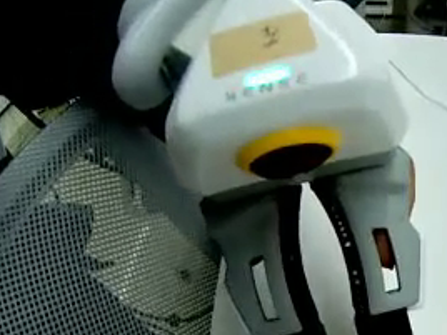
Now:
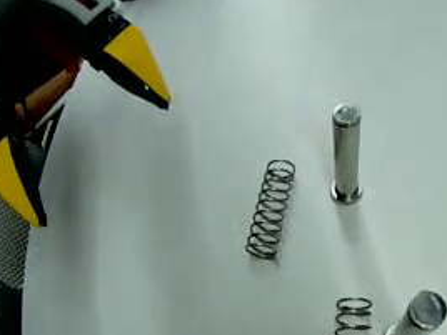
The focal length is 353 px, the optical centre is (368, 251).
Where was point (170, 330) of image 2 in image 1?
out of view
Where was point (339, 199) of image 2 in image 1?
out of view
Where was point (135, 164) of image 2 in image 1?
hidden
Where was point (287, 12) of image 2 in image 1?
out of view
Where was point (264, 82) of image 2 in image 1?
out of view
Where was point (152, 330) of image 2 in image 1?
out of view
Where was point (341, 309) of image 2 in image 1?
out of view
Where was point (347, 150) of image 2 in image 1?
out of view
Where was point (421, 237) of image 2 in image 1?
out of view
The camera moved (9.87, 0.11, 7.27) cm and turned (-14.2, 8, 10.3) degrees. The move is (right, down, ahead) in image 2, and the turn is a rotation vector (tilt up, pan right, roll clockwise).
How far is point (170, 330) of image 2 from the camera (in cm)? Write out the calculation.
In image 1: out of view, so can't triangulate
Estimated depth ~ 14.7 cm
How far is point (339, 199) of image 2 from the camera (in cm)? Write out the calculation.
In image 1: out of view, so can't triangulate
Estimated depth ~ 18.1 cm
